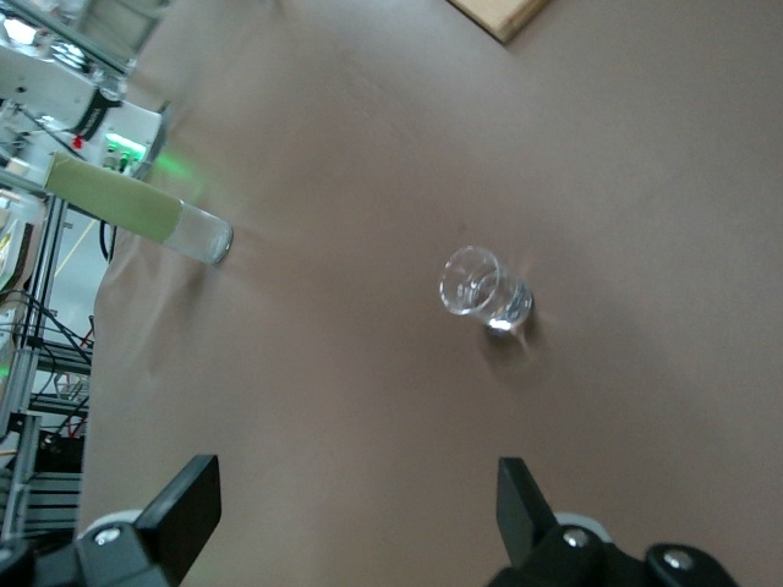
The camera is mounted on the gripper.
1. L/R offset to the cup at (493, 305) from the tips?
Right 8.7 cm.
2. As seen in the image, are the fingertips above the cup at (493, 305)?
No.
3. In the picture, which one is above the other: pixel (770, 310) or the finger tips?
Pixel (770, 310).
